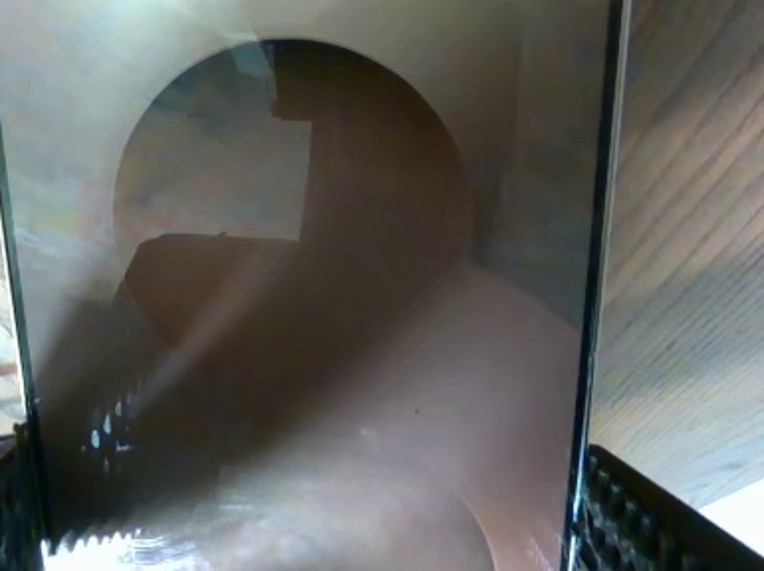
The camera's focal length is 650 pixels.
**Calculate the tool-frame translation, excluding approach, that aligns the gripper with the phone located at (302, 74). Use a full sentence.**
The sideways and vertical offset from the gripper's axis to the phone located at (302, 74) is 0.1 cm to the left and 5.7 cm up.

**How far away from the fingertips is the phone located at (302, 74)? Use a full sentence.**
From the fingertips, the distance to the phone located at (302, 74) comes to 5.8 cm.

